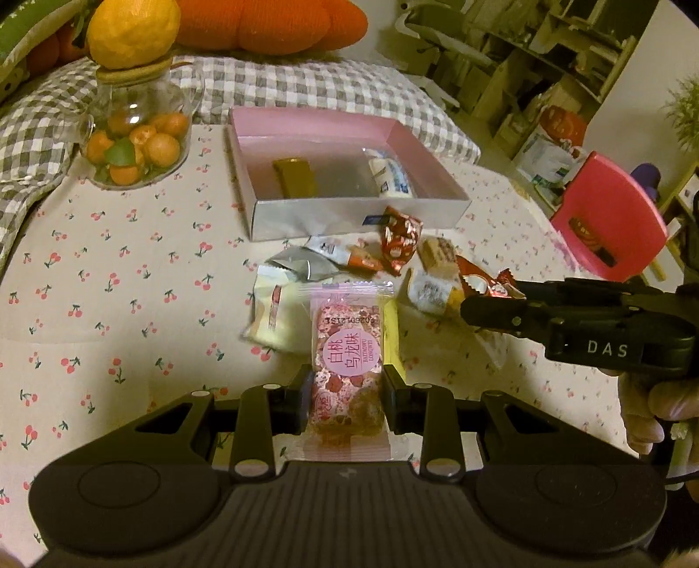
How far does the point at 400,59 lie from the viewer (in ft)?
6.051

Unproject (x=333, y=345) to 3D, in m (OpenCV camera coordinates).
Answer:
(-0.006, 0.023, 0.151)

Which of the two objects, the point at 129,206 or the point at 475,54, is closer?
the point at 129,206

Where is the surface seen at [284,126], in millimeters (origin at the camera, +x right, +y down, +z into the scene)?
(-83, -228, 389)

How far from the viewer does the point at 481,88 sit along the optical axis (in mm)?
1876

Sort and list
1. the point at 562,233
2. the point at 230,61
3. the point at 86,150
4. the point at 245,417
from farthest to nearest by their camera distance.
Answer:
the point at 562,233, the point at 230,61, the point at 86,150, the point at 245,417

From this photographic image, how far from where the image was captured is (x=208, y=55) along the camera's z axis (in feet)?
1.170

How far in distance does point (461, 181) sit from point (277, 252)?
0.356 meters

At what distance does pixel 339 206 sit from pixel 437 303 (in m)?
0.124

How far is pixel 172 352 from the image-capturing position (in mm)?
204

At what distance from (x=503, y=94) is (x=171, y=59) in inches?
96.15

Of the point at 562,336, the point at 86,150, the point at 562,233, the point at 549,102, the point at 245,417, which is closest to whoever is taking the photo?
the point at 245,417

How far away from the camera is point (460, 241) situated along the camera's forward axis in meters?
0.378

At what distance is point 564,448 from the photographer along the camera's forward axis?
0.057 metres

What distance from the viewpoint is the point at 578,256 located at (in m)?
0.633

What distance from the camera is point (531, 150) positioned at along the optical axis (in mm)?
1513

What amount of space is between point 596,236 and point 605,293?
0.627 metres

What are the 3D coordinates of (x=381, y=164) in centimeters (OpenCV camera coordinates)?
(4.4, -16.6, 38.4)

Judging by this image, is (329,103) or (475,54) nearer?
(329,103)

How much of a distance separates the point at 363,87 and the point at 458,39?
78.33 inches

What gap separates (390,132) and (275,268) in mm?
327

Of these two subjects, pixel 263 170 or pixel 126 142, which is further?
pixel 263 170

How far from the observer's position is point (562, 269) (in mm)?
446
